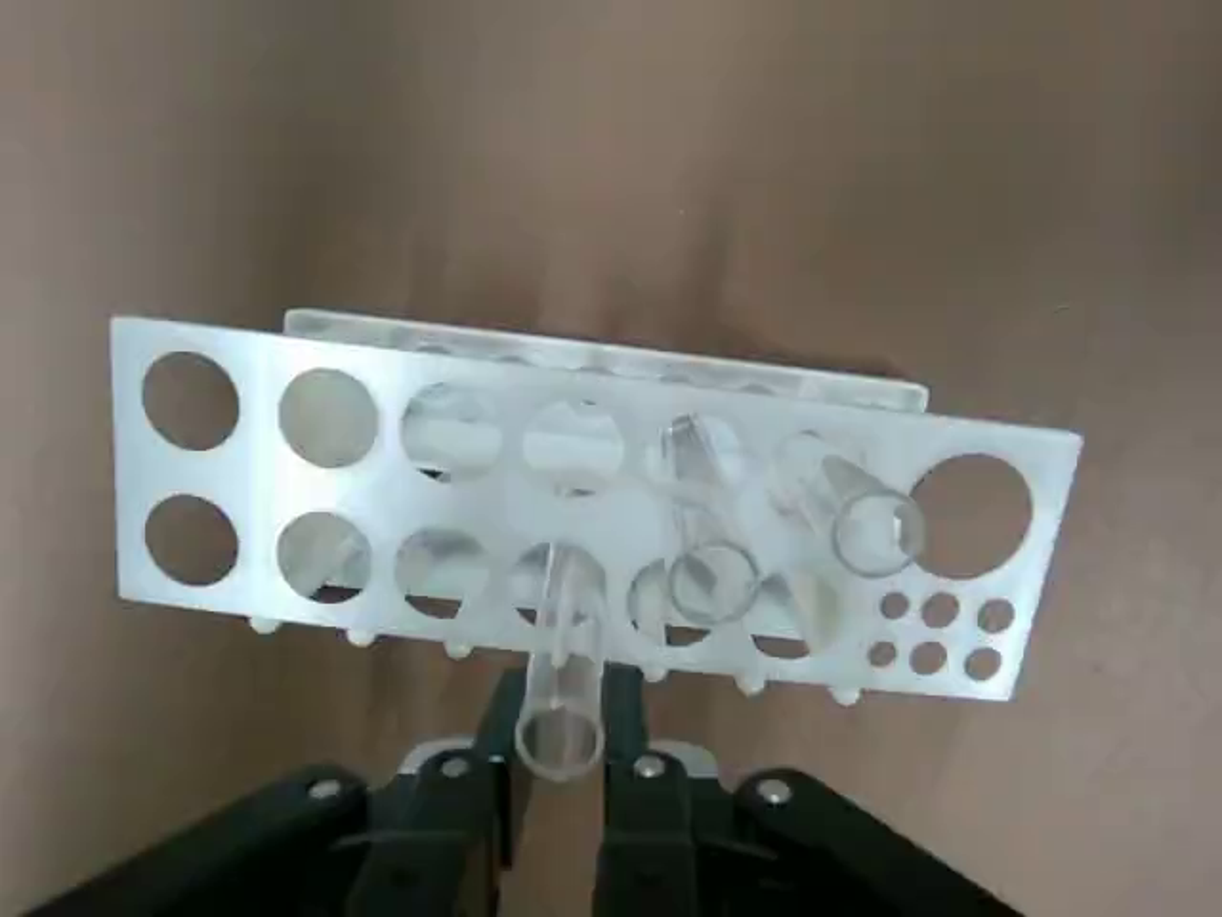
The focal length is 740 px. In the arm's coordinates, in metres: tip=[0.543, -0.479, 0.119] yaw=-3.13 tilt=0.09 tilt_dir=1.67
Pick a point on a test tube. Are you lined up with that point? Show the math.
Test tube: pixel (871, 520)
Going straight down, the gripper lands at: (575, 708)
Offset right in the picture ~ 0.064 m
Offset up in the picture ~ 0.036 m
Picture right, in the arm's axes = (cos(yaw), sin(yaw)) = (cos(-3.13), sin(-3.13)) = (-1.000, -0.012)
Picture up, in the arm's axes = (-sin(yaw), cos(yaw)) = (0.012, -1.000)
Move = offset right * picture right + offset up * picture up = 0.064 * (-1.000, -0.012) + 0.036 * (0.012, -1.000) = (-0.064, -0.037) m
Target = tip + move = (0.543, -0.479) + (-0.064, -0.037) = (0.479, -0.516) m
Length of the move = sqrt((-0.064)**2 + (-0.037)**2) = 0.074 m
Lined up (within 0.02 m)? 0.074 >= 0.02, so no
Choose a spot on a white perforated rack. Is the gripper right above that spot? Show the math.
White perforated rack: pixel (506, 511)
Going straight down, the gripper lands at: (575, 708)
Offset right in the picture ~ -0.016 m
Offset up in the picture ~ 0.037 m
Picture right, in the arm's axes = (cos(yaw), sin(yaw)) = (cos(-3.13), sin(-3.13)) = (-1.000, -0.012)
Picture up, in the arm's axes = (-sin(yaw), cos(yaw)) = (0.012, -1.000)
Move = offset right * picture right + offset up * picture up = -0.016 * (-1.000, -0.012) + 0.037 * (0.012, -1.000) = (0.016, -0.037) m
Target = tip + move = (0.543, -0.479) + (0.016, -0.037) = (0.559, -0.516) m
Length of the move = sqrt(0.016**2 + (-0.037)**2) = 0.040 m
Lined up (within 0.02 m)? 0.040 >= 0.02, so no
